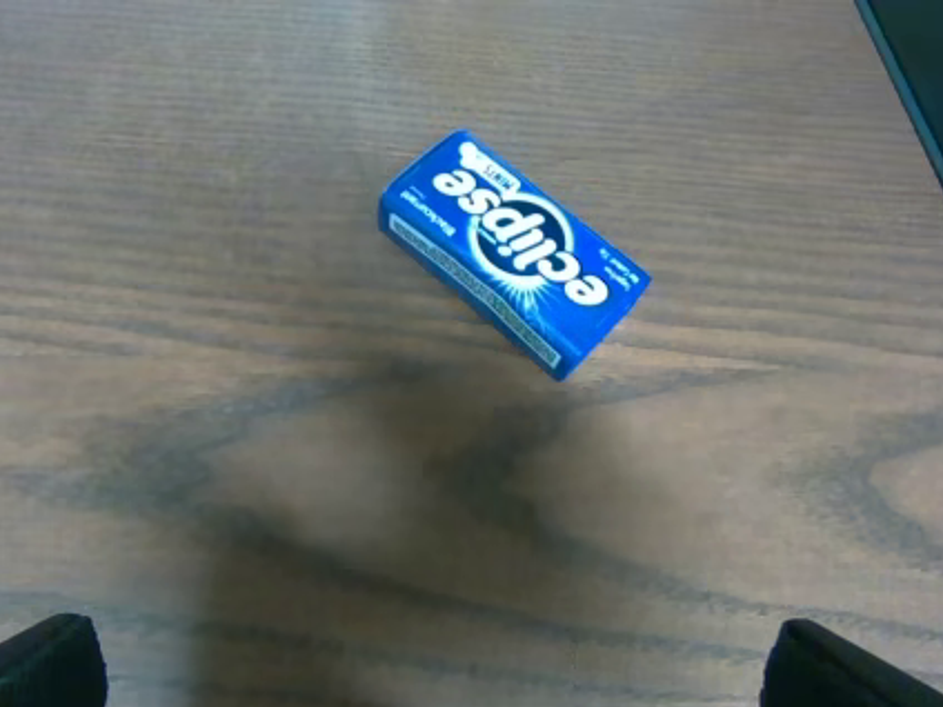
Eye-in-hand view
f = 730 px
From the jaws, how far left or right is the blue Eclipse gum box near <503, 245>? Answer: 0.9 in right
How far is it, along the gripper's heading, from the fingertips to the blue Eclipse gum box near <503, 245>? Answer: 5.4 in
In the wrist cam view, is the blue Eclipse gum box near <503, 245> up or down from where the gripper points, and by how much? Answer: 0.8 in up
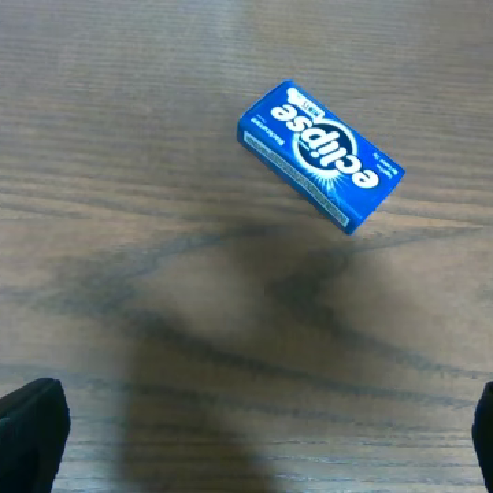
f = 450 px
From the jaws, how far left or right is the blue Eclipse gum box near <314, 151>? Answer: 0.9 in right
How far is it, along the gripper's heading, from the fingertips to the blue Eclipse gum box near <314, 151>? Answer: 5.4 in
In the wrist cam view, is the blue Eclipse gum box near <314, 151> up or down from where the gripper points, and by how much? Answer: 0.8 in up
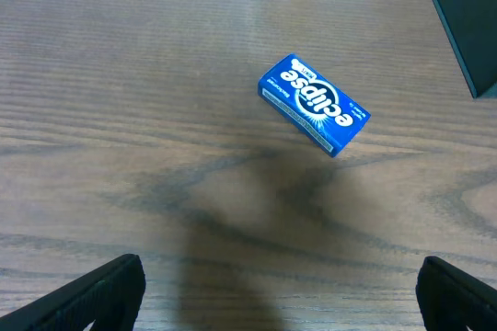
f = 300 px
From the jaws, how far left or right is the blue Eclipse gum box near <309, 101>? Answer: 0.9 in right
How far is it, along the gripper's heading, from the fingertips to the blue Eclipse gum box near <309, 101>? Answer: 5.4 in
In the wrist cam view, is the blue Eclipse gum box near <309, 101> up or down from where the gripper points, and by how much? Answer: 0.8 in up
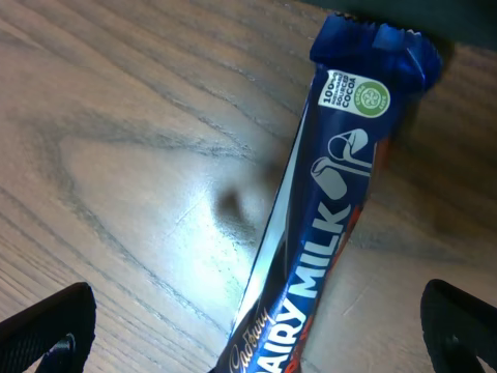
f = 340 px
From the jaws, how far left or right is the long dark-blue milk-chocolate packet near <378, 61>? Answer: 1.4 in right
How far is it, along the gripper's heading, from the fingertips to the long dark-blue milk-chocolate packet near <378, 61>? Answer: 1.1 in
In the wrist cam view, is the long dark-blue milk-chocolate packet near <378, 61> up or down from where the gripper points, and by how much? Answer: 2.5 in up
